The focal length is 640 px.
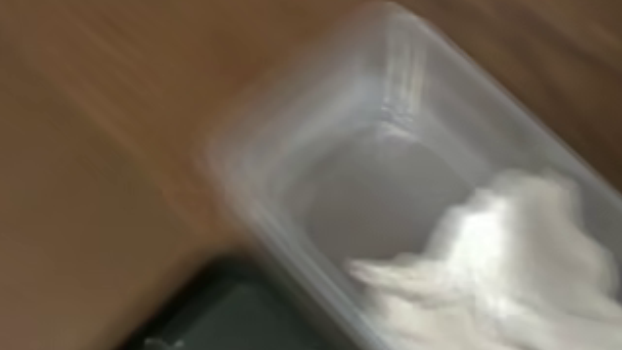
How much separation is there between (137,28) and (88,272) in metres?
0.18

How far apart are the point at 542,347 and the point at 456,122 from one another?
0.549ft

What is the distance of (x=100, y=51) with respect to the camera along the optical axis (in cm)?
47.6

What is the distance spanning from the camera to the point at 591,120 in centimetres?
42.8

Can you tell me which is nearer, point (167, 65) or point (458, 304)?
point (458, 304)

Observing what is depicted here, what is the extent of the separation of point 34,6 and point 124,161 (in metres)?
0.14

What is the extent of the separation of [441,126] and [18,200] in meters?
0.28

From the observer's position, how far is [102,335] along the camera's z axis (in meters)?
0.40

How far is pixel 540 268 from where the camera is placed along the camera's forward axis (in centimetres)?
33.7

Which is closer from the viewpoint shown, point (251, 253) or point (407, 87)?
point (251, 253)

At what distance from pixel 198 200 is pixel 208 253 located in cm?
3.6

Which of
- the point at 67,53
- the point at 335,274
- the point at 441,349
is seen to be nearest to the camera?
the point at 441,349

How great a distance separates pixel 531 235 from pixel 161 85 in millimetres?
273

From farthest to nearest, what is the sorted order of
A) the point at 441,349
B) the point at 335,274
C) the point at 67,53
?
the point at 67,53, the point at 335,274, the point at 441,349

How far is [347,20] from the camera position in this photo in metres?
0.47

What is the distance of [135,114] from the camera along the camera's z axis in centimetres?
45.6

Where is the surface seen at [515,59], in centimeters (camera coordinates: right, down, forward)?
(15.1, -8.5, 45.1)

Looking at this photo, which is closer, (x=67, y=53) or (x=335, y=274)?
(x=335, y=274)

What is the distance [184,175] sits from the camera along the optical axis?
43.6cm

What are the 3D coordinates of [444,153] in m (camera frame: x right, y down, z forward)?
(0.092, -0.015, 0.426)

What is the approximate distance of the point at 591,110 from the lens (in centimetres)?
43.2

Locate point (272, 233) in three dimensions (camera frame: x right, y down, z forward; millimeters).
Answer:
(-22, 37, 416)

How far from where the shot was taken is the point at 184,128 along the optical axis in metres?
0.45
